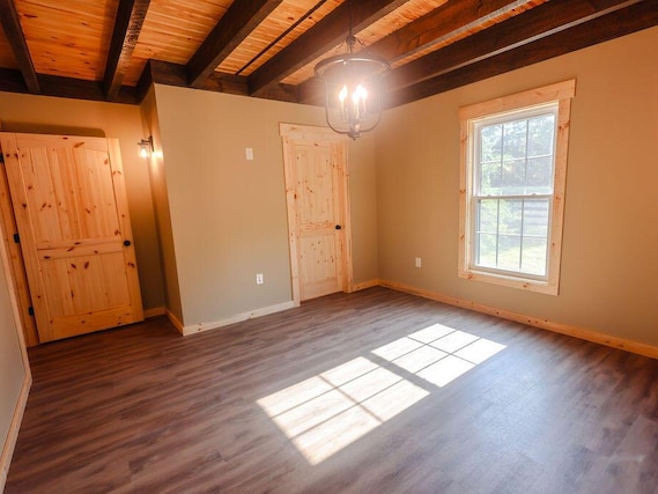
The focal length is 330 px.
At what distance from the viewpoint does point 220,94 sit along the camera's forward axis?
3.62 m

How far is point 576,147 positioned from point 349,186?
2.65 meters

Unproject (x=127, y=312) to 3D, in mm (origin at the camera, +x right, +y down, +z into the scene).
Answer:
(-2355, 774, 4039)

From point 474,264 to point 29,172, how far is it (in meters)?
4.76

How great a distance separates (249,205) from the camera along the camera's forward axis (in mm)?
3894

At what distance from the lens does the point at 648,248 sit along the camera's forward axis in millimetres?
2515

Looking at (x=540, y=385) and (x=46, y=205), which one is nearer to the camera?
(x=540, y=385)

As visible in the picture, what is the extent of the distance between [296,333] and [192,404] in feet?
4.18

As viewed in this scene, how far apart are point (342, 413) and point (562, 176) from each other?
2750 mm

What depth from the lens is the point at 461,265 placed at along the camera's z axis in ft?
12.7

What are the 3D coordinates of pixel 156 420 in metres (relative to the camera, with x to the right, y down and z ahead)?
(-1.12, 1.13, 2.23)

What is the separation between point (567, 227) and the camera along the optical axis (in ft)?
9.74

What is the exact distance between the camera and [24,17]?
243cm

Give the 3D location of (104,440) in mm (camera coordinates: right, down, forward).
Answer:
(-1351, 1167, 2084)

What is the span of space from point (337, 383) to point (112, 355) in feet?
7.27

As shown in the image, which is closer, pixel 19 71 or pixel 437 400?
pixel 437 400

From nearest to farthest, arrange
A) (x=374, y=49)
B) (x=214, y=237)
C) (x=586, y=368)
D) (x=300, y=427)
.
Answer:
1. (x=300, y=427)
2. (x=586, y=368)
3. (x=374, y=49)
4. (x=214, y=237)

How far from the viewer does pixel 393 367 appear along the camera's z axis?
105 inches

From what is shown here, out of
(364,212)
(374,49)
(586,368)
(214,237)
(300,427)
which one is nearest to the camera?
(300,427)

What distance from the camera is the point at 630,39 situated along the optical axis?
244 centimetres

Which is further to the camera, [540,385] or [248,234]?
[248,234]

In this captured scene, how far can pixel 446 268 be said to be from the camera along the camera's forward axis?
13.3ft

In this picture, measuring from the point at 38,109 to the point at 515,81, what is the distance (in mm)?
4752
